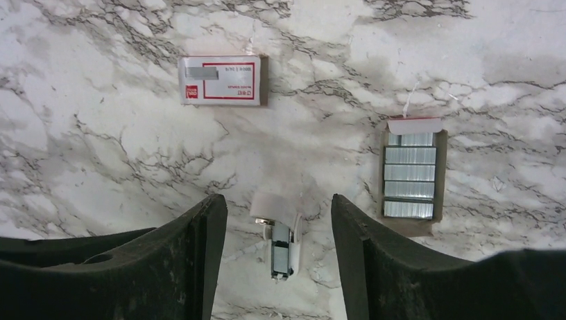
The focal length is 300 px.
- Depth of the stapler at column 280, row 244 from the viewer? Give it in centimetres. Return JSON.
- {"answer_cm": 24.1}
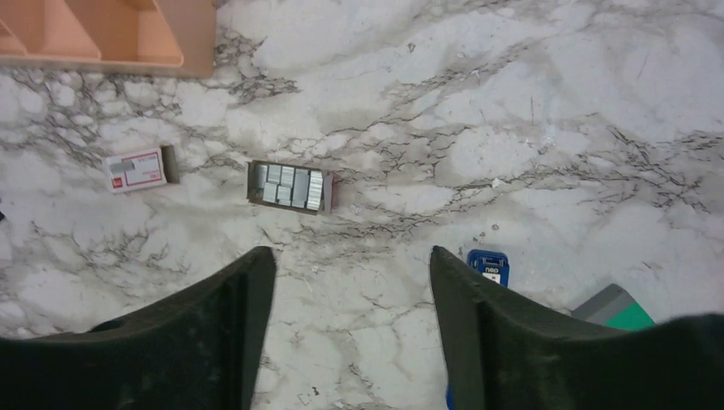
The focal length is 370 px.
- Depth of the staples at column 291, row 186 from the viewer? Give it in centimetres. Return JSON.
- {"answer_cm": 33.4}
